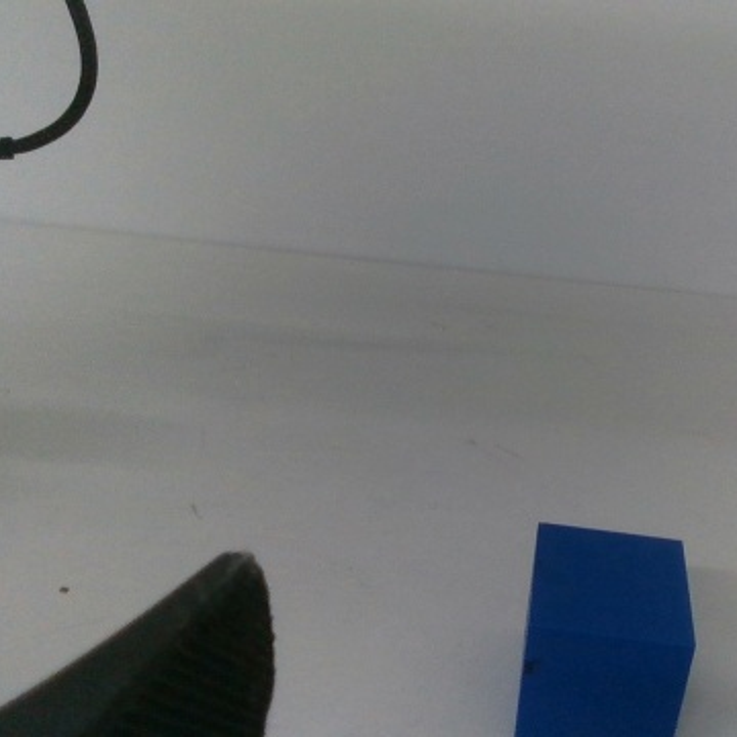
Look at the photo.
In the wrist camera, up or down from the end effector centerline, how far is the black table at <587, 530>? I don't see any black table in this image.
The distance from the gripper fingertips to the small dark blue cube is what? 15.4 cm
